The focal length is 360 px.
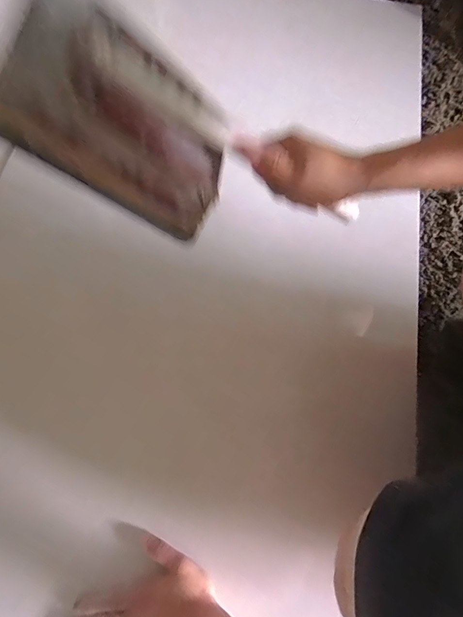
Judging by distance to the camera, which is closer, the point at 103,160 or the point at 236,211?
the point at 103,160

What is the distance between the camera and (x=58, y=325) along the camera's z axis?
1.868 feet

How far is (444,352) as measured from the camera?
22.70 inches

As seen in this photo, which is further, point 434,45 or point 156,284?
point 434,45

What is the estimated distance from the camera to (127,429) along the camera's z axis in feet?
1.765

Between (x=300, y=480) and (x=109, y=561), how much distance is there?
0.920ft

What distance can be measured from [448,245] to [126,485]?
2.137 feet

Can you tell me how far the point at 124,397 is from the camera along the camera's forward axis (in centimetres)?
56.1

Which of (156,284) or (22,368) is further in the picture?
(156,284)

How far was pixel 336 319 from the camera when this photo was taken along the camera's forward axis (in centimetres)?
66.7

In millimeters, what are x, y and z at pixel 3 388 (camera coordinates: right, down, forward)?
(-330, 114, 508)

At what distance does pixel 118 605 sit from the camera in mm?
450

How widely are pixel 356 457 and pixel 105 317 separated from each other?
463mm

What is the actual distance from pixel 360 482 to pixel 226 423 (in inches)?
8.46

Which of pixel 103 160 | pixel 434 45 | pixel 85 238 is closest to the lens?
pixel 103 160

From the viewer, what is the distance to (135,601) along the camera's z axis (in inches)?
17.64

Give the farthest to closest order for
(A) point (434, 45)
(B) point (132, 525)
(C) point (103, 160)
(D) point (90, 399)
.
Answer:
1. (A) point (434, 45)
2. (D) point (90, 399)
3. (B) point (132, 525)
4. (C) point (103, 160)

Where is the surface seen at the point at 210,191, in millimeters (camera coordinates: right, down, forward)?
(-22, -122, 359)

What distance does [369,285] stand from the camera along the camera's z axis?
65.9cm

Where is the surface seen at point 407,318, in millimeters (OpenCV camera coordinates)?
(306, 15, 646)

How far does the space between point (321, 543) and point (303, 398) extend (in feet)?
0.657

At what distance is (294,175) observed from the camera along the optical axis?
0.349 m

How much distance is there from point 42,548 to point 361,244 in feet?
2.181
